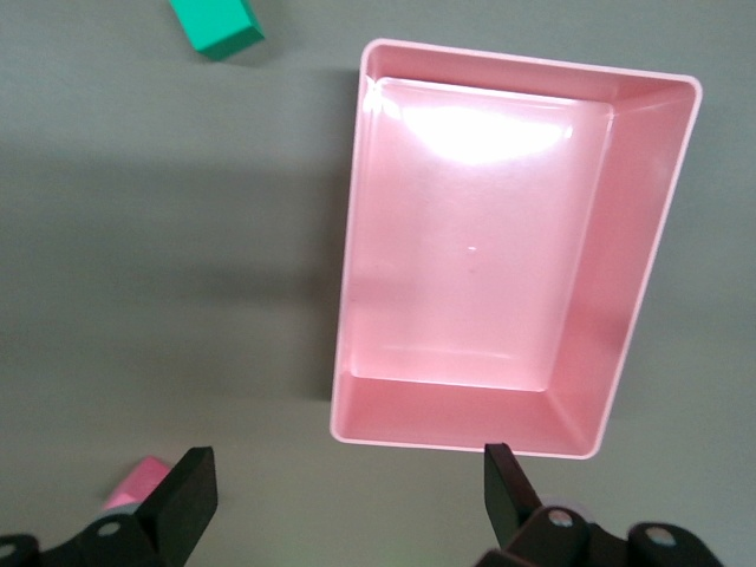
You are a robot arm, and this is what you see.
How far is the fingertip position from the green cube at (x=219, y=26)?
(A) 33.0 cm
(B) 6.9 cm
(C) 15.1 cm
A
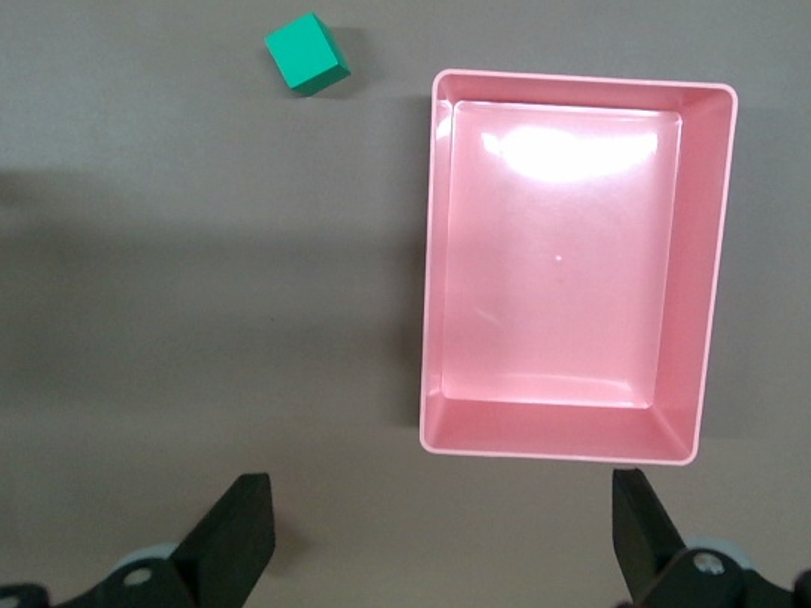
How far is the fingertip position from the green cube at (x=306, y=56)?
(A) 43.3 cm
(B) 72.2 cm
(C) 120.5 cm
A
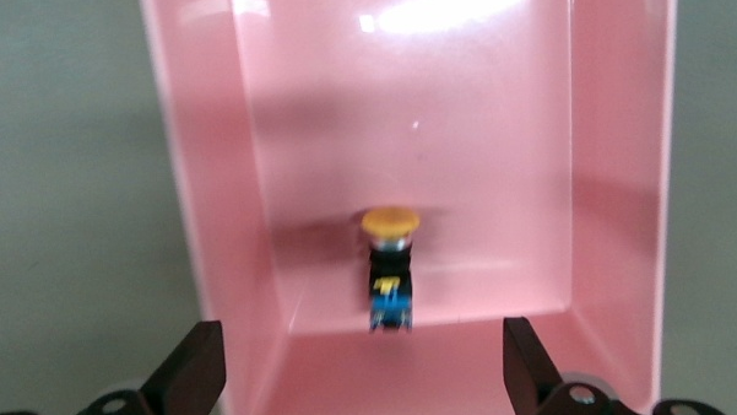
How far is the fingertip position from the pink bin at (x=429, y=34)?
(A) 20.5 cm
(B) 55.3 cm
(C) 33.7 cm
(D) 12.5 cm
A
